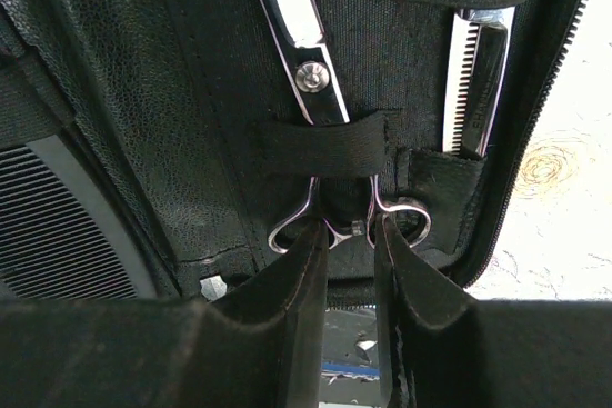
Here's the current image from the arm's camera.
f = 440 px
The black tool bag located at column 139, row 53 sits 8.4 cm from the gripper's fingertips.
